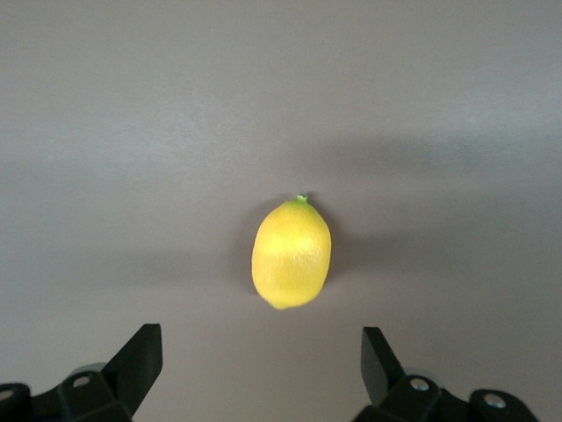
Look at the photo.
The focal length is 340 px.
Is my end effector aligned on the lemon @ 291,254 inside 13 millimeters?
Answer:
No
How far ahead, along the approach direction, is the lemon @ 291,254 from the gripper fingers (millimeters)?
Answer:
90 millimeters
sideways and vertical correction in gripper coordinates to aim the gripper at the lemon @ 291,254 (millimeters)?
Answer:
Right by 16 millimeters, up by 25 millimeters
